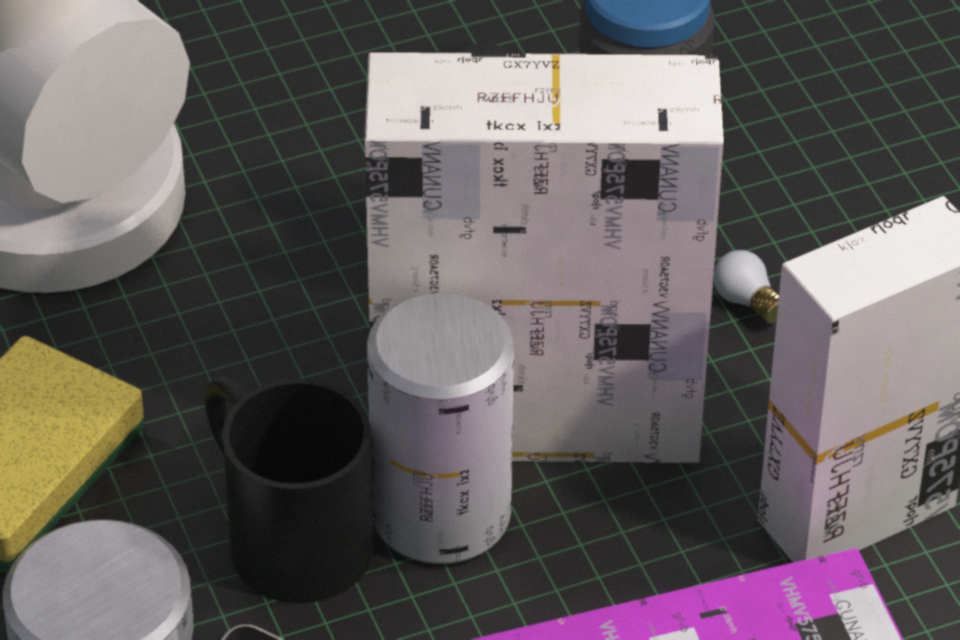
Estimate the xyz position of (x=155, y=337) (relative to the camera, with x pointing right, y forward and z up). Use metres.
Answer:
(-0.162, 1.756, -0.009)

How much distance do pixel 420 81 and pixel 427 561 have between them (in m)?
0.23

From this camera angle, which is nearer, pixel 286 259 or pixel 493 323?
pixel 493 323

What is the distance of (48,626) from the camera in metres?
1.58

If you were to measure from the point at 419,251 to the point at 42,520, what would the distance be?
0.23 m

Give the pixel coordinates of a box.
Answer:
(559, 230)

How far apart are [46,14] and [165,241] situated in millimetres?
166

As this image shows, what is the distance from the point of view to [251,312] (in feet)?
5.80

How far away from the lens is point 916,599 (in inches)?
64.64

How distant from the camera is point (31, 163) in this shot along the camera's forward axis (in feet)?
5.58

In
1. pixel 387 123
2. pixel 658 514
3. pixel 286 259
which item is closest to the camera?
pixel 387 123

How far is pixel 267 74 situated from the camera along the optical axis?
1891 mm

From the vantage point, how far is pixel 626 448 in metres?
1.69

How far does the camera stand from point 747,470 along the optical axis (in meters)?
1.70

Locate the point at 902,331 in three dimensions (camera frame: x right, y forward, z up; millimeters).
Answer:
(187, 1560, -5)

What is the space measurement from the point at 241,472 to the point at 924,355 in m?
0.31

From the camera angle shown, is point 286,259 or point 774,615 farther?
point 286,259

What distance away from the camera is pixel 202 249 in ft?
5.90
